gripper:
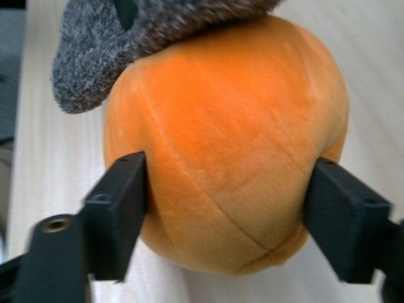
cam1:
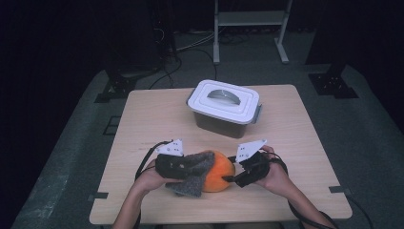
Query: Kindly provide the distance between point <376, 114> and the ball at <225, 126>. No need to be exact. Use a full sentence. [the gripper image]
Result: A straight line from point <376, 114> to the ball at <225, 126> would be 213 mm long.
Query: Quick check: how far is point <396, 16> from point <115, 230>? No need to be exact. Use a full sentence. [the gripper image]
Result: The distance of point <396, 16> from point <115, 230> is about 381 mm.
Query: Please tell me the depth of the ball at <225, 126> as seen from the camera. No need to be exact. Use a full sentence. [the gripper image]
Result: The z-distance from the camera to the ball at <225, 126> is 80 mm.
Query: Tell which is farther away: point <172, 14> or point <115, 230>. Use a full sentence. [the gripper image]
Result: In terms of distance to the camera, between point <172, 14> and point <115, 230> the larger belongs to point <172, 14>.
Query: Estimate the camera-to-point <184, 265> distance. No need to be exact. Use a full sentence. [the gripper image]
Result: The distance between the lens and point <184, 265> is 94 mm.
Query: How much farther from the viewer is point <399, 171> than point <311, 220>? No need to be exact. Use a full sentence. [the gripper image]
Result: The front-to-back separation from point <311, 220> back to point <399, 171> is 121 mm.
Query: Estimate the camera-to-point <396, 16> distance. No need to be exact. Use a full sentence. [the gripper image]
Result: Point <396, 16> has a depth from the camera of 310 mm.
